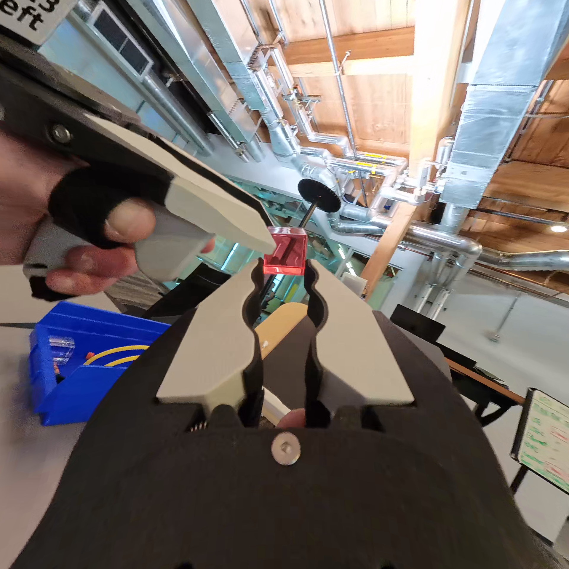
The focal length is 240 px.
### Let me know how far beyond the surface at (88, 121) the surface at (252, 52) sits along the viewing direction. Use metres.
approx. 2.31m

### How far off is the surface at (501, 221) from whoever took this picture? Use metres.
approx. 3.34m

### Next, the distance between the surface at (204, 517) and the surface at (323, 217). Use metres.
approx. 4.19m

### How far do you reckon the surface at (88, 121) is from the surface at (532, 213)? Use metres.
approx. 4.34m

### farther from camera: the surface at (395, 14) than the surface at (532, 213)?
no

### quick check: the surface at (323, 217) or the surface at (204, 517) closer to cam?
the surface at (204, 517)

